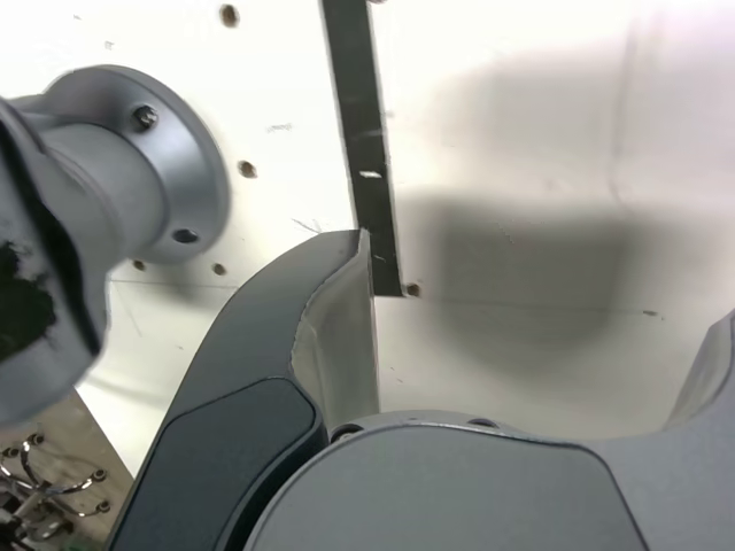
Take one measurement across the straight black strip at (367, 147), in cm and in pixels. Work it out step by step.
Real span ≈ 1.8 cm
Endpoints: (345, 151), (385, 144)
Apparent span = sqrt((385 - 345)^2 + (151 - 144)^2) = 41 px
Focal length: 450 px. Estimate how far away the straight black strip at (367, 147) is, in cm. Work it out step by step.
Distance = focal length * real span / apparent span = 450 * 1.8 / 41 = 19.8 cm
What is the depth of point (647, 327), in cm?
21.1
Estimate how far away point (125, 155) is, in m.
0.198
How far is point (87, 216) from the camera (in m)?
0.175
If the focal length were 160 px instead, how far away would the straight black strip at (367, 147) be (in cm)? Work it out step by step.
Distance = focal length * real span / apparent span = 160 * 1.8 / 41 = 7.0 cm
